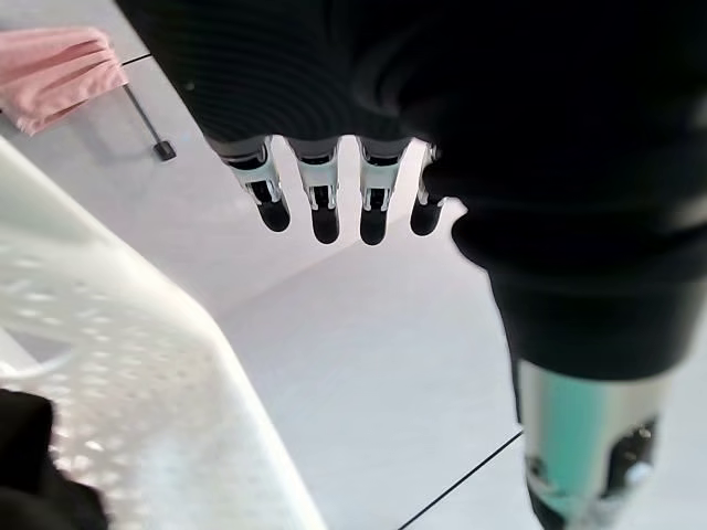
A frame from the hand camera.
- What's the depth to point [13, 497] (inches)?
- 3.6 in
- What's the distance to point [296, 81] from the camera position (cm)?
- 6.5 cm
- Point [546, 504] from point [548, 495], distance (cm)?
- 0.5 cm
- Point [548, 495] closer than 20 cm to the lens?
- yes
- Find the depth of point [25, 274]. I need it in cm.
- 16.5 cm
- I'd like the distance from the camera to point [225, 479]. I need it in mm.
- 179 mm
